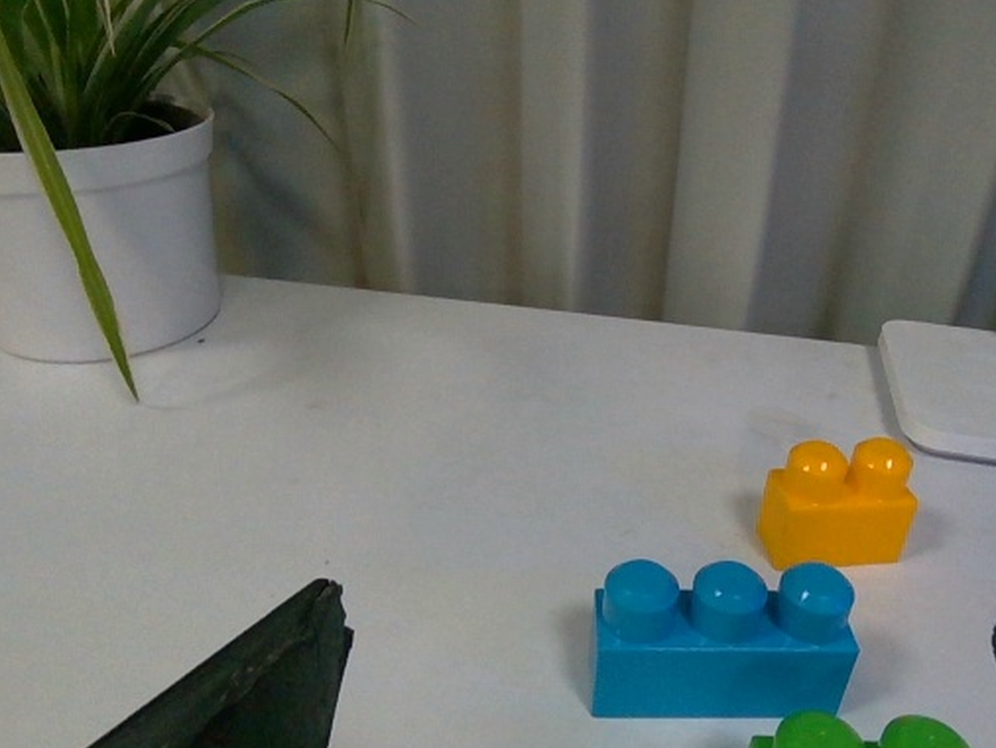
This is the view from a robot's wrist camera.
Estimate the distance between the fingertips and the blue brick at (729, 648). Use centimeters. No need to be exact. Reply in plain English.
Distance from the fingertips to the blue brick at (729, 648): 19 cm.

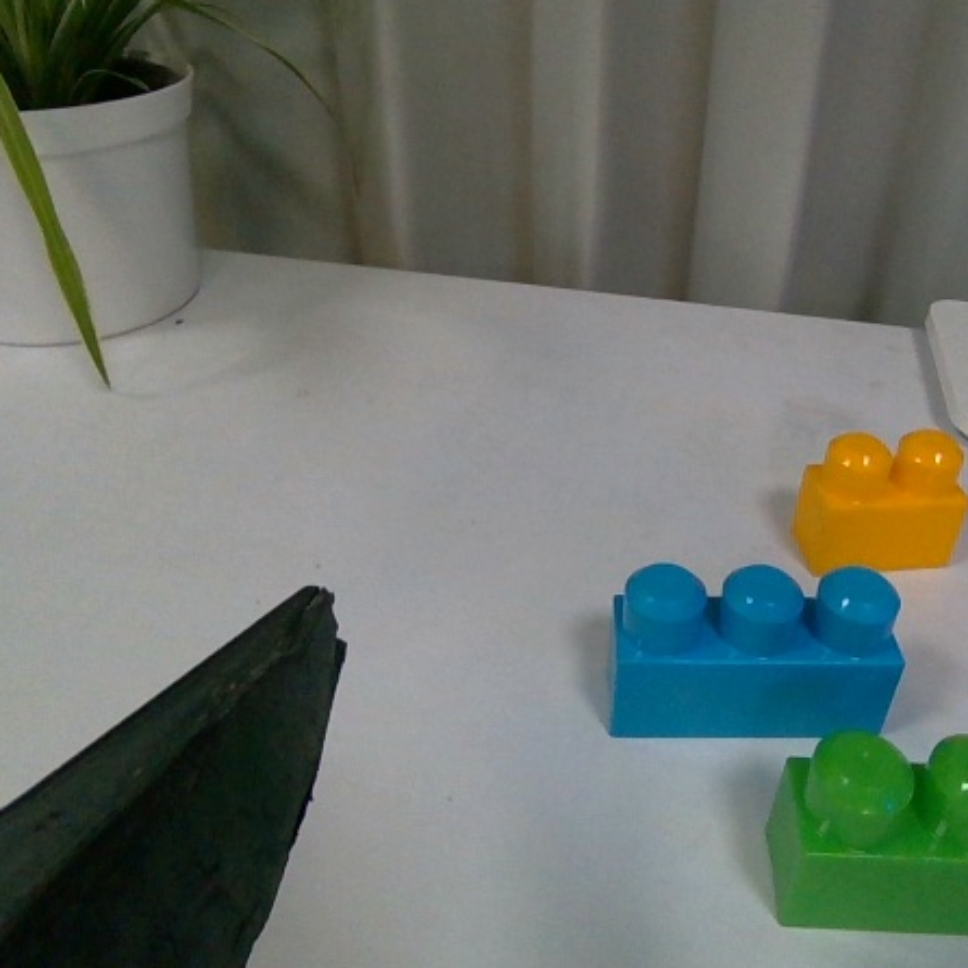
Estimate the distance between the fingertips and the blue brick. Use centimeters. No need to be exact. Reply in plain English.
Distance from the fingertips to the blue brick: 19 cm.

